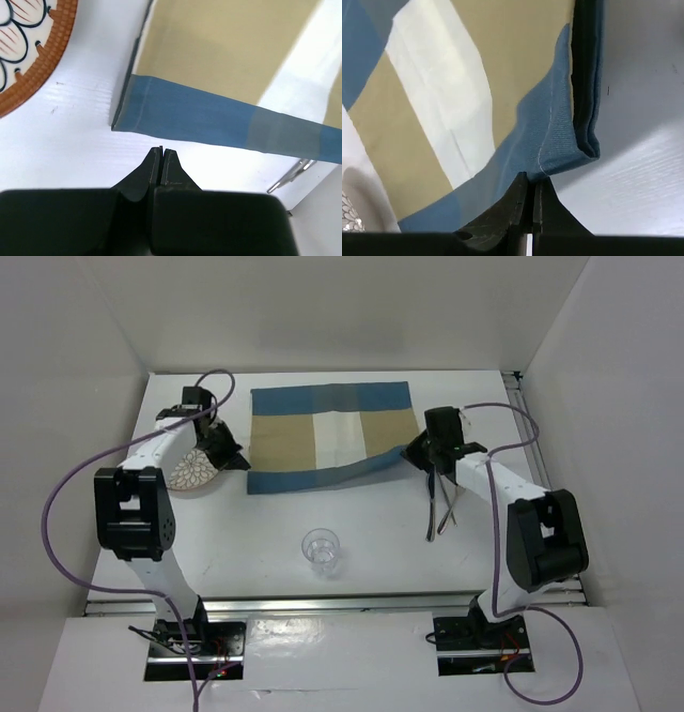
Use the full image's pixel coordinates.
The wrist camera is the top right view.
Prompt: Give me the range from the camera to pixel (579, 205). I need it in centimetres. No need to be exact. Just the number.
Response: 25

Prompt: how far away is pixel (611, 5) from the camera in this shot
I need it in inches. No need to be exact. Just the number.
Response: 8

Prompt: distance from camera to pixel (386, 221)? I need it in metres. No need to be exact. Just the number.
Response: 0.54

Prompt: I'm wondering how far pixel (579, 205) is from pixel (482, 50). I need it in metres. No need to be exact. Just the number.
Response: 0.16

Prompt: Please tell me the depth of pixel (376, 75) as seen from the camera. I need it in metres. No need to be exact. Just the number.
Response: 0.42

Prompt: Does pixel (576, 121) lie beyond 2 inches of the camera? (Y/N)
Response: Y.

